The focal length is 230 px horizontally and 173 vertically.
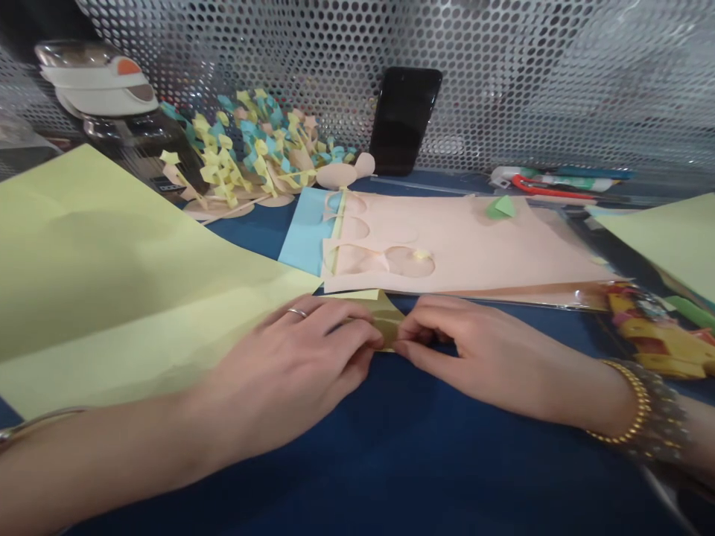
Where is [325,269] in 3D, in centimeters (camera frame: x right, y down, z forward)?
(-3.3, 0.2, 23.9)

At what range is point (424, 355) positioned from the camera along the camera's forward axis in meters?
0.166

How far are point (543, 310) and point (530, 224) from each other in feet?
0.555

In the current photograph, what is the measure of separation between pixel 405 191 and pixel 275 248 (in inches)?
9.19

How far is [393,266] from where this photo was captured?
0.251m

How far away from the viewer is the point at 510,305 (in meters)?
0.235

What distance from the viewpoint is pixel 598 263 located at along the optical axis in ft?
0.943

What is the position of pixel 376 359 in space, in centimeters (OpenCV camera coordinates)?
(1.4, 9.4, 18.3)

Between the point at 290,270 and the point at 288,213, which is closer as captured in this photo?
the point at 290,270

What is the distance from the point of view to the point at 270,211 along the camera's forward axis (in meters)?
0.307

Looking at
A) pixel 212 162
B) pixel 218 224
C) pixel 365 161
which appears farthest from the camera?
pixel 365 161

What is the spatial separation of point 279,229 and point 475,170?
1.217ft

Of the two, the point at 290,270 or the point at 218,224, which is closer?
the point at 290,270

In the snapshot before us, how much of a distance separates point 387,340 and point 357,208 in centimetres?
22.4

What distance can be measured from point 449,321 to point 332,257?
0.141 meters

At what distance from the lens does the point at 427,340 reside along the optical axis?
19.5 centimetres

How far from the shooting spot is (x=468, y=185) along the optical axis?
395 mm

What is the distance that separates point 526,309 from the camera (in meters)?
0.234

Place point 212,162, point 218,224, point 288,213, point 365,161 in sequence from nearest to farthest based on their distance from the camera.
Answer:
1. point 212,162
2. point 218,224
3. point 288,213
4. point 365,161

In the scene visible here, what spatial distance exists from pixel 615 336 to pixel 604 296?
0.053 m

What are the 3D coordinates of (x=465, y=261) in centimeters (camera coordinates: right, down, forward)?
(11.8, -1.0, 27.0)

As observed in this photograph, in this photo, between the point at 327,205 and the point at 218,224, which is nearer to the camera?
the point at 218,224

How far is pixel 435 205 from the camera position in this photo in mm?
346
